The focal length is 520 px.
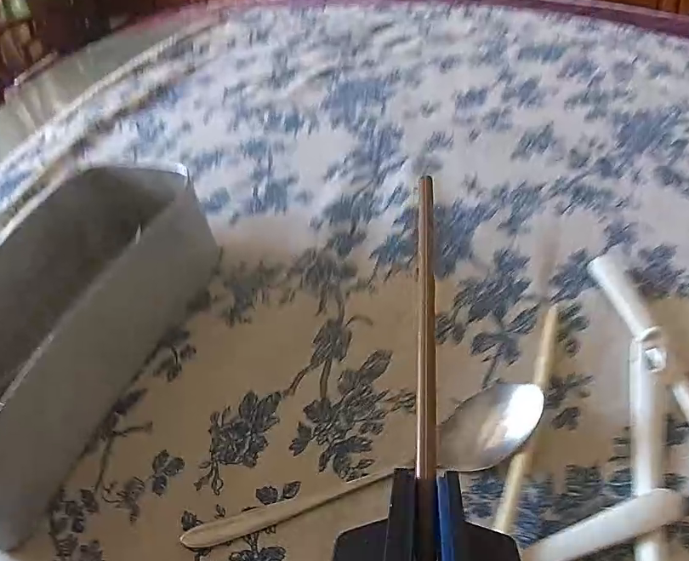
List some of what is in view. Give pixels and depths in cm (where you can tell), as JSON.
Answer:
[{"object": "pale chopstick", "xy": [515, 486], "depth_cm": 16.9}, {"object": "tray", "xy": [71, 373], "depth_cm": 20.6}, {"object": "brown chopstick", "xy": [426, 313]}]

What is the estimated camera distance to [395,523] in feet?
0.309

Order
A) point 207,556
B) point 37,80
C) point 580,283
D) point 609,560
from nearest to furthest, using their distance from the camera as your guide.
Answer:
point 609,560 < point 207,556 < point 580,283 < point 37,80

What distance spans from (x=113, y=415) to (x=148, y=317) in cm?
5.0

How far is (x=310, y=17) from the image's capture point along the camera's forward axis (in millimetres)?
655

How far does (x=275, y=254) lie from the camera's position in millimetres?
288

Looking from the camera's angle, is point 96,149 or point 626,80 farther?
point 96,149

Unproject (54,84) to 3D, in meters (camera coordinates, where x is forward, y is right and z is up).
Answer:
(0.772, -0.512, 0.354)

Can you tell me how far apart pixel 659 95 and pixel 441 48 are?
0.215m

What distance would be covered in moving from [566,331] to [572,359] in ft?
0.051

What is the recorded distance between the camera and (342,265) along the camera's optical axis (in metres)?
0.270

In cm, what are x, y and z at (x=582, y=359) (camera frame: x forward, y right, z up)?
(20.1, 9.9, -3.2)

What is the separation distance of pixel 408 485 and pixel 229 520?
0.100 meters

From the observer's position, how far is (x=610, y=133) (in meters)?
0.330

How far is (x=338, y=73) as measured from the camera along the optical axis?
0.471 m

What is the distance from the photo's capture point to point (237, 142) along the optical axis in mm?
399

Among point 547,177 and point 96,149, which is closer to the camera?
point 547,177

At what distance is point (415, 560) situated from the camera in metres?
0.088
